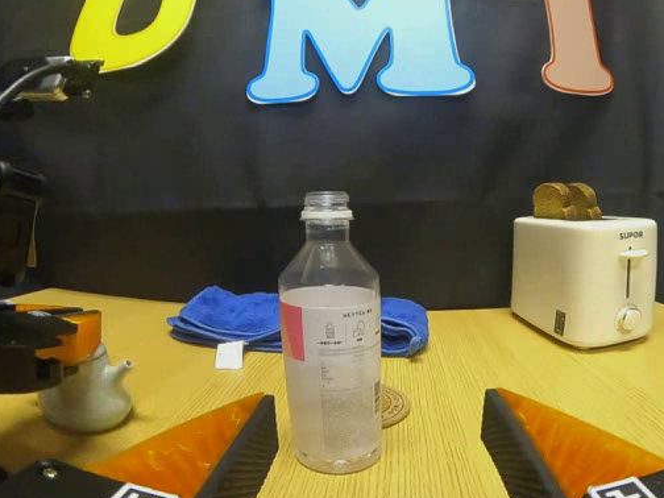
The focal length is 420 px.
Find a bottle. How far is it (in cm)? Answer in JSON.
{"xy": [327, 282], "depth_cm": 21.1}
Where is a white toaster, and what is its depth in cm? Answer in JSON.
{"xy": [585, 262], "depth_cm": 39.5}
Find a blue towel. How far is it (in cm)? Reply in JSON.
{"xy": [221, 315], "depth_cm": 50.1}
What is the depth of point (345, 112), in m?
0.596
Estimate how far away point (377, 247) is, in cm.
61.4
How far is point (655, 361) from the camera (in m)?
0.340
